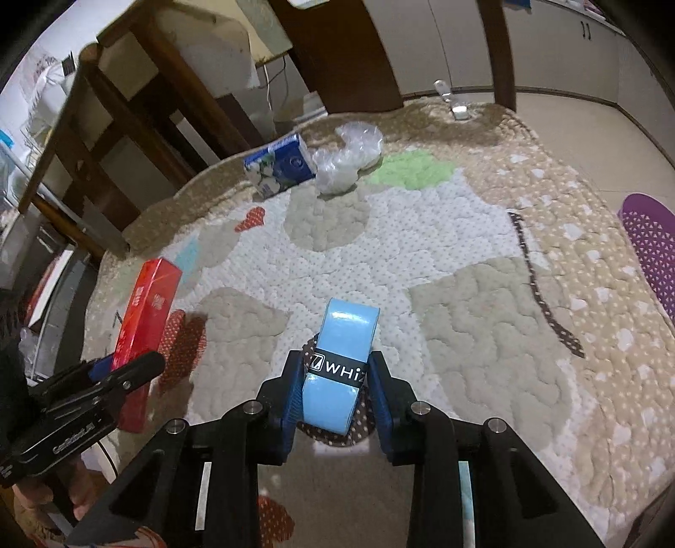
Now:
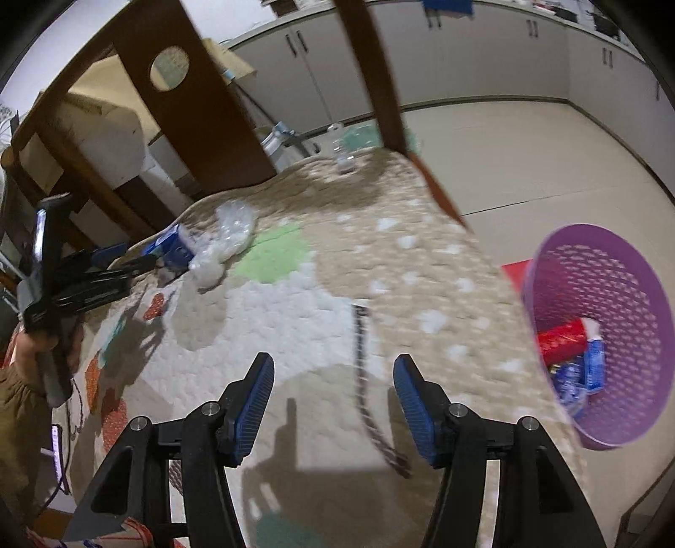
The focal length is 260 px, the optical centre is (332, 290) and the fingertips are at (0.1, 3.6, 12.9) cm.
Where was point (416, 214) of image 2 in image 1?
[540, 156]
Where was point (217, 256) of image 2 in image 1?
[353, 163]
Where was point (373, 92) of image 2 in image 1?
[493, 57]
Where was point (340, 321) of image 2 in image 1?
[501, 223]
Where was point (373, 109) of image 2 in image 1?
[490, 72]
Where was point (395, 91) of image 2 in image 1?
[512, 59]
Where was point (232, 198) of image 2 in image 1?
[356, 121]
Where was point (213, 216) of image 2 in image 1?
[331, 136]
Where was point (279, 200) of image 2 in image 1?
[403, 130]
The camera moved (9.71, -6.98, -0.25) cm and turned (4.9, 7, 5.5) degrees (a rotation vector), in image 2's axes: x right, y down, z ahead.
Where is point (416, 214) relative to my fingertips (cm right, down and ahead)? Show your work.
Same point in image 1: (540, 156)
Lens distortion: too large to triangulate
Estimated depth ≈ 20.2 cm
Right of the camera ≈ 7.0 cm
Down from the camera ≈ -6.4 cm
Offset = (right, down, depth) − fingertips = (7.0, -6.4, 20.2) − (0.1, 3.6, 12.9) = (6.9, -10.0, 7.3) cm
Would closing now pinch that exact spot? no
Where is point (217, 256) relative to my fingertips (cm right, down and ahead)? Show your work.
Same point in image 1: (353, 163)
Lens distortion: too large to triangulate
Estimated depth ≈ 24.5 cm
Right of the camera ≈ -11.7 cm
Down from the camera ≈ -3.5 cm
Offset = (right, down, depth) − fingertips = (-11.7, -3.5, 24.5) − (0.1, 3.6, 12.9) = (-11.8, -7.1, 11.6) cm
Would closing now pinch that exact spot? no
